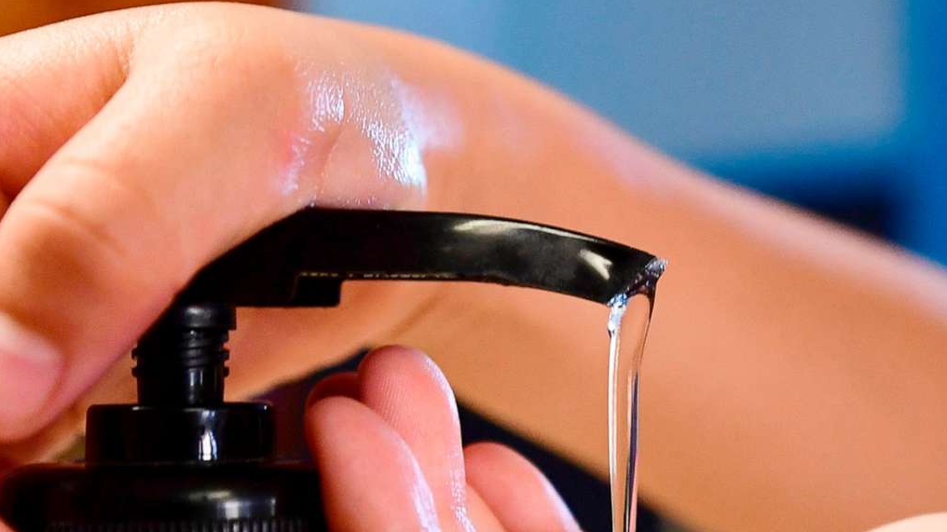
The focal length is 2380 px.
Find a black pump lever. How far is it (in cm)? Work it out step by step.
Pixel: (416, 258)
Opposite edges: (198, 273), (662, 263)
Span in the image = sqrt((662 - 198)**2 + (273 - 263)**2) = 464 px
Physical span ~ 5.3 cm
Depth = focal length * physical span / span in the image = 2380 * 5.3 / 464 = 27.2 cm
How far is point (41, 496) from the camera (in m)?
0.268
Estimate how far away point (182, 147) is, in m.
0.286
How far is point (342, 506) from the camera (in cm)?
27.2
